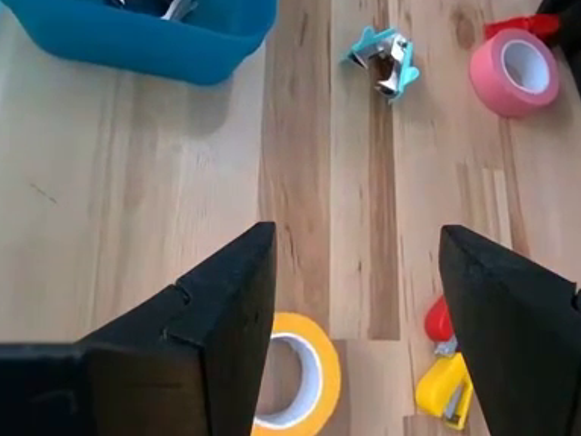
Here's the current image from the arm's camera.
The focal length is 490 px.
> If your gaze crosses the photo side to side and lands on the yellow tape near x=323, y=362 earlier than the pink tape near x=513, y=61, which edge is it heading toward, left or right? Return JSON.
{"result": "right"}
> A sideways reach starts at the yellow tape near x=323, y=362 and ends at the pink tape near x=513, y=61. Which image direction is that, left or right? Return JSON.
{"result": "right"}
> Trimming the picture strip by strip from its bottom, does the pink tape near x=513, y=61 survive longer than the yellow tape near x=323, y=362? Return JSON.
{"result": "yes"}
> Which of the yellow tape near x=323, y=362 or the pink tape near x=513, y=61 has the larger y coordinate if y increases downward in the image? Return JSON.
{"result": "the yellow tape"}
